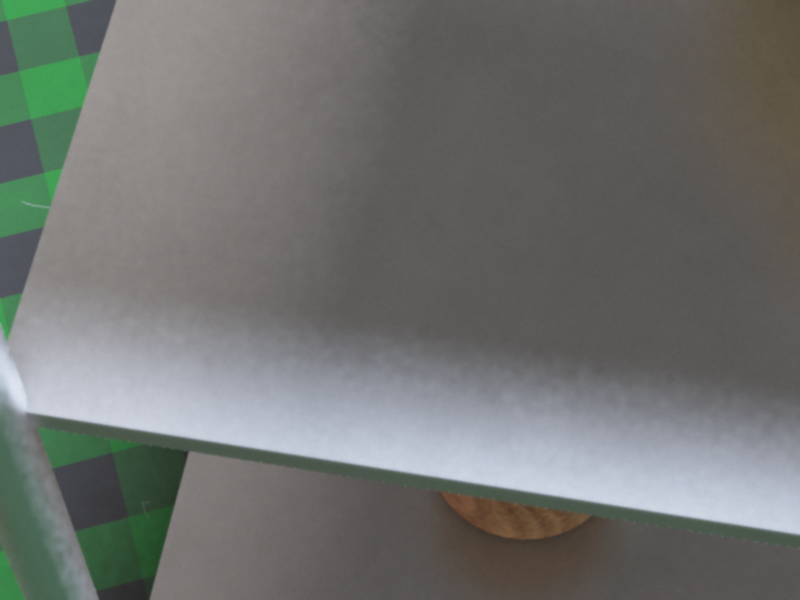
**Question:** Tell me if point [245, 343] is nearer to the camera than 0.9 metres.
A) Yes B) No
**Answer:** A)

**Question:** Along the viewing direction, how far away is point [270, 66]?
A) 0.75 metres B) 1.20 metres C) 0.47 metres
**Answer:** C)

**Question:** So how far away from us is point [253, 30] in this picture?
A) 0.48 metres B) 0.29 metres
**Answer:** A)

**Question:** distance from camera to point [437, 146]?
A) 0.10 metres B) 0.05 metres C) 0.46 metres D) 0.22 metres
**Answer:** C)

**Question:** From where this photo was taken, how far away is point [7, 348]?
A) 0.42 metres B) 0.20 metres
**Answer:** A)

**Question:** Could you check if point [743, 82] is closer to the camera than 0.7 metres?
A) No B) Yes
**Answer:** B)

